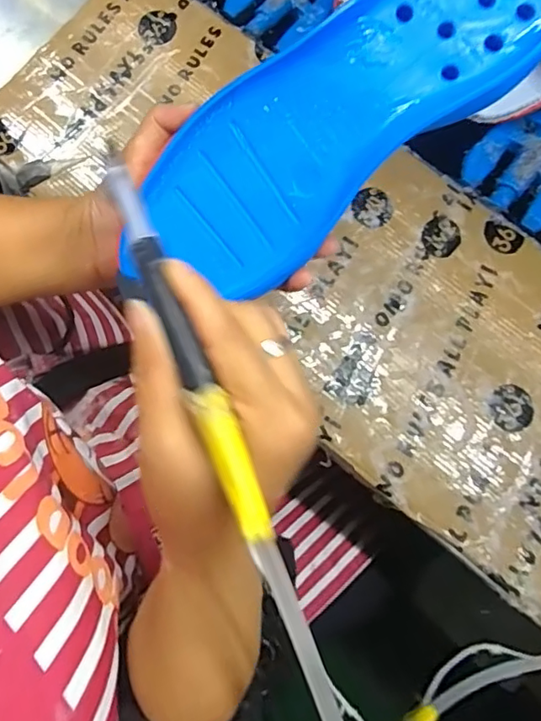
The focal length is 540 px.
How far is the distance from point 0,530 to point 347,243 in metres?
0.323

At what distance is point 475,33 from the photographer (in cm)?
25.4

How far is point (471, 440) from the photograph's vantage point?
44.4 centimetres

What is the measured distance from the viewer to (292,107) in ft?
0.892

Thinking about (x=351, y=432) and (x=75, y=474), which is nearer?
(x=75, y=474)

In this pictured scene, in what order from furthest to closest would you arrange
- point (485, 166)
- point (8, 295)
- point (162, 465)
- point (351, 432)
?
point (485, 166), point (351, 432), point (8, 295), point (162, 465)

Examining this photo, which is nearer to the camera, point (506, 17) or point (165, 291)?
point (165, 291)

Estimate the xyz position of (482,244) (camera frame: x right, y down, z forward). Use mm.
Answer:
(170, -100, 453)

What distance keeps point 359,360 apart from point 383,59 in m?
0.232

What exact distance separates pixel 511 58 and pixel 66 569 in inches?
11.69

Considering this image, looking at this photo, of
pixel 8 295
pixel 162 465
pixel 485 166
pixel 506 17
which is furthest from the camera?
pixel 485 166

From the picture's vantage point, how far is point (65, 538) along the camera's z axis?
0.234m

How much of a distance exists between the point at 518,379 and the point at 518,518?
0.322 feet

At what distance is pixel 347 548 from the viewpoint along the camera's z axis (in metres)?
0.587

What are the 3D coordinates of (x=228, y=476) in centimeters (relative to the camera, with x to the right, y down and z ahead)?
(-1.5, 3.5, 19.3)

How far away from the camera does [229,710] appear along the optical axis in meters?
0.246

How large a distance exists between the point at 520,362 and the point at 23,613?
1.252 feet

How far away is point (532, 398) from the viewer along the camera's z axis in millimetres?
453

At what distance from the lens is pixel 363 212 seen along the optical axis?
0.441 meters

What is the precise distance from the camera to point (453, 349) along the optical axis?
0.447 metres

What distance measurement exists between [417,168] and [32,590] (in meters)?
0.399

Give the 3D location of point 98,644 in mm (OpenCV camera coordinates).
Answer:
(-69, 104, 232)

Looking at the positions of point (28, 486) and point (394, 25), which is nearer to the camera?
point (28, 486)
